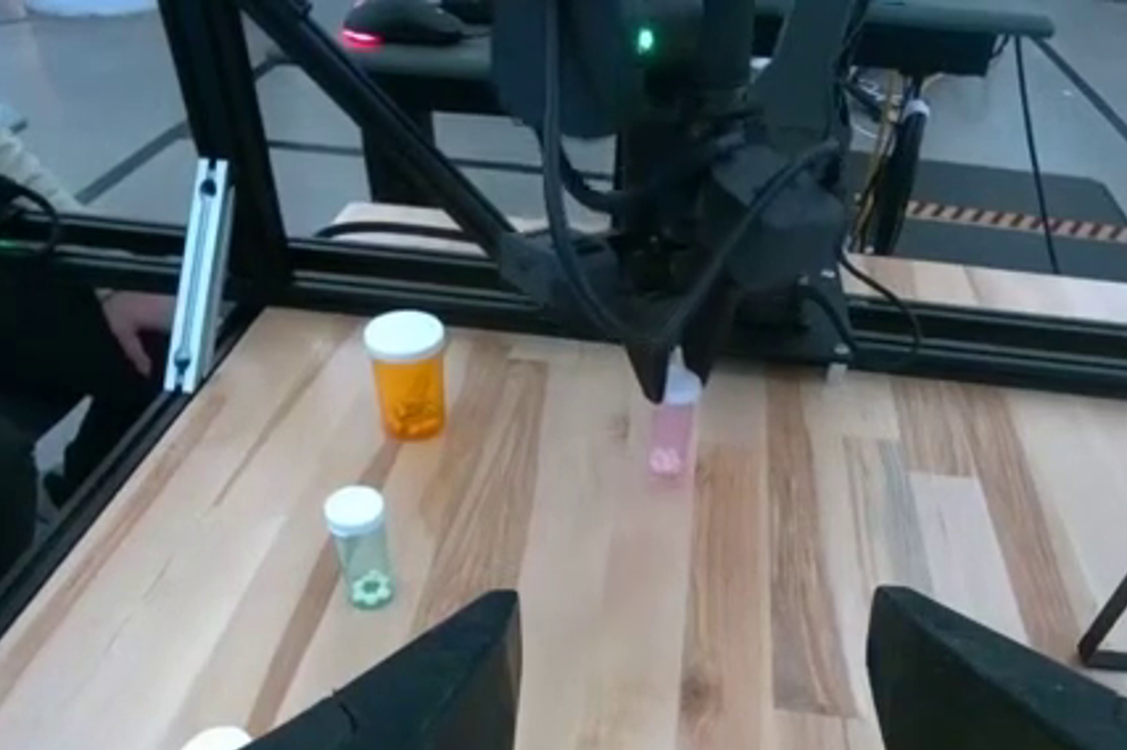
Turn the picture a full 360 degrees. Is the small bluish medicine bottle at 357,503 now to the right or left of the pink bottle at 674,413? left
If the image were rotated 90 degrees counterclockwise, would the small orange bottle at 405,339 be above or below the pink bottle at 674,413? below
